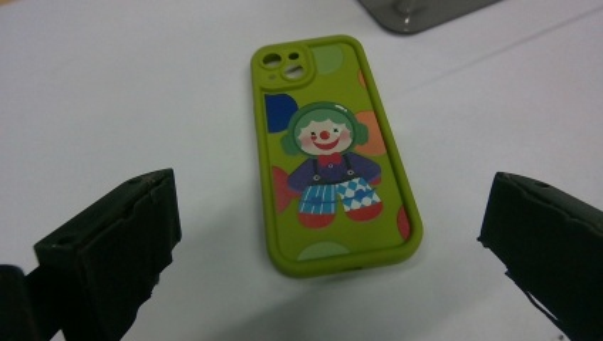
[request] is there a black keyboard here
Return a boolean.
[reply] False
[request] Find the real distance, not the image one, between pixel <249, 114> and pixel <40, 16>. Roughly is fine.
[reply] About 217 mm apart.
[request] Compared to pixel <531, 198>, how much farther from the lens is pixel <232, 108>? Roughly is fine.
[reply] Pixel <232, 108> is farther by 130 mm.
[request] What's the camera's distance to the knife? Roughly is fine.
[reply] I don't see the knife anywhere in the frame.
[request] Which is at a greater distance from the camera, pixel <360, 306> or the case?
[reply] The case is further away.
